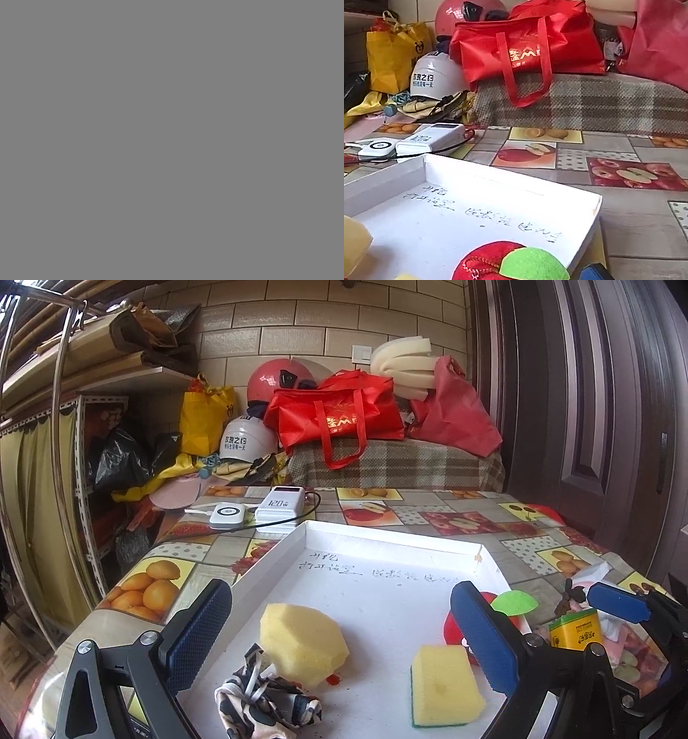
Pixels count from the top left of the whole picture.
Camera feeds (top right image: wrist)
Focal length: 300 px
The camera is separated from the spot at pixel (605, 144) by 0.607 m.
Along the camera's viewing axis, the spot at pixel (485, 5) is 0.888 m out.
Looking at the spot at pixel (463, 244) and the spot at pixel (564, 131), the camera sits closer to the spot at pixel (463, 244).
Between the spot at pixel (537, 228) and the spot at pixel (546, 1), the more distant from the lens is the spot at pixel (546, 1).
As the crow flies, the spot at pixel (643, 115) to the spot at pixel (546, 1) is 0.406 m.
